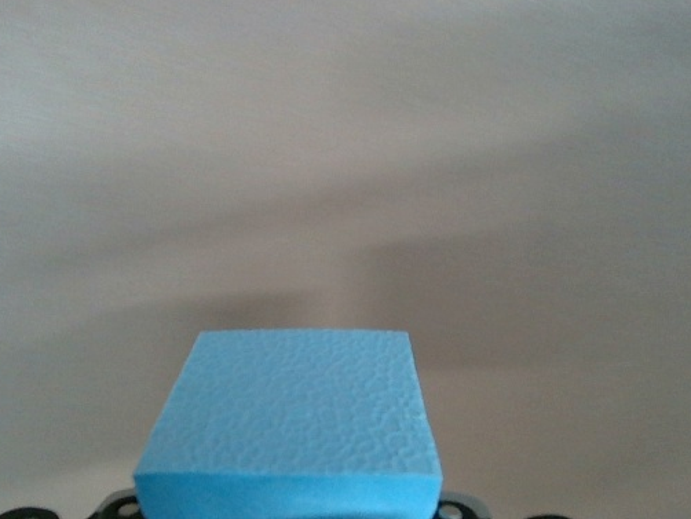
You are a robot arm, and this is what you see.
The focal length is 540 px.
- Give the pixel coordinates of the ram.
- Ram not visible.
- The surface at (251, 161) farther than the surface at (190, 410) by? Use cm.
- 8.1 centimetres.
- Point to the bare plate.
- Not in the image.
